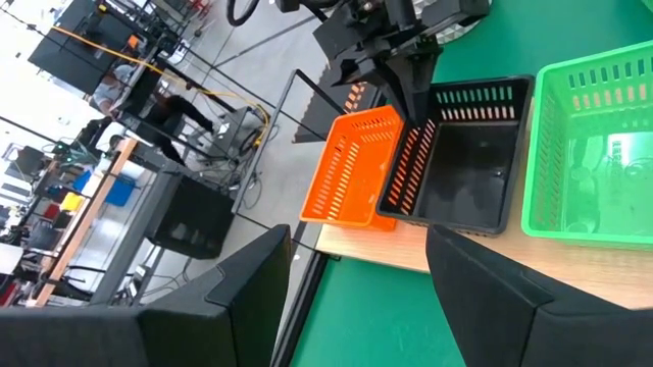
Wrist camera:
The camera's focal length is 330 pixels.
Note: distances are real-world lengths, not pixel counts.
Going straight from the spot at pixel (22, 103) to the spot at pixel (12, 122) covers 0.5 ft.
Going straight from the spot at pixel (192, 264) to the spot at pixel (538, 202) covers 8.4 ft.
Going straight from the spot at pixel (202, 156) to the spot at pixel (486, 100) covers 9.2 ft.
